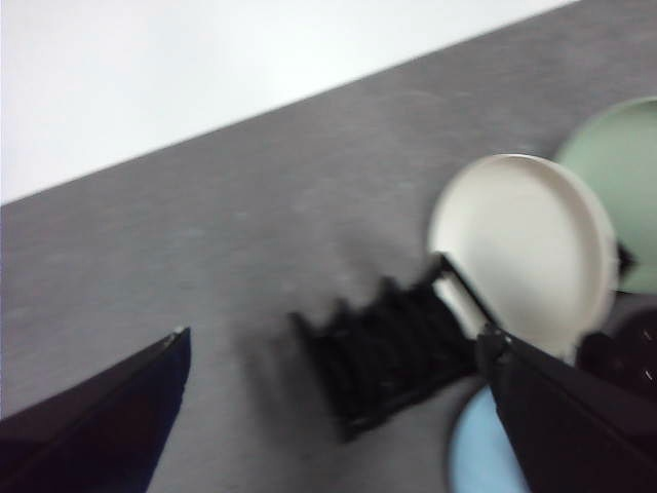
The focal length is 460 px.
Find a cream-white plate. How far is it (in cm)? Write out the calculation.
Pixel: (529, 251)
Edge pixels: (463, 170), (602, 317)
Apparent size = √((602 - 463)² + (317 - 170)²) = 202 px
Real size ≈ 19.3 cm
Depth = focal length · real size / apparent size = 460 · 19.3 / 202 = 44.0 cm
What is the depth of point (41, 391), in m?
0.538
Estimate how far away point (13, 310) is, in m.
0.608
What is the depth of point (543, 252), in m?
0.447
